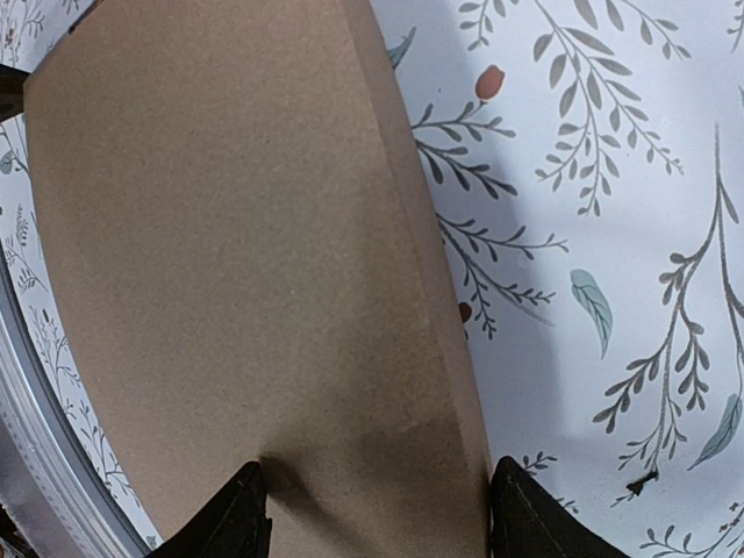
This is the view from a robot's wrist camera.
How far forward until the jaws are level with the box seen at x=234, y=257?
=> Looks like 1.2 centimeters.
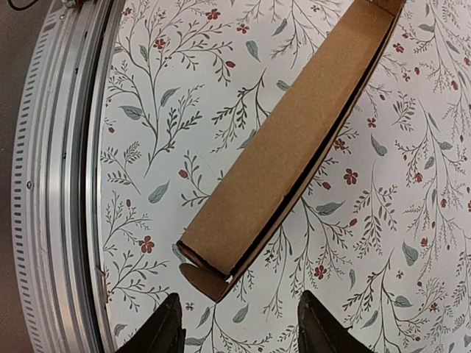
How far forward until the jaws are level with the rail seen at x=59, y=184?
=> Looks like 17.1 centimeters.
